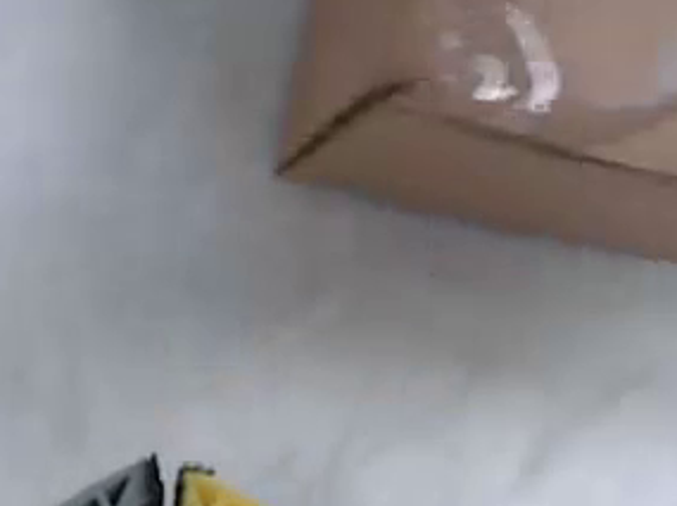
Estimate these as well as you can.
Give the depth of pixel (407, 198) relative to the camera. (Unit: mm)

175 millimetres

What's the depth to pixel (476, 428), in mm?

180 millimetres

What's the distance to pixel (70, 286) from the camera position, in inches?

6.4 inches

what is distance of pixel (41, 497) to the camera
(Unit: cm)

15.7 centimetres

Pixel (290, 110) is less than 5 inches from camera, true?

Nope

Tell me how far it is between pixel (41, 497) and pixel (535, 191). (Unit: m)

0.086 metres

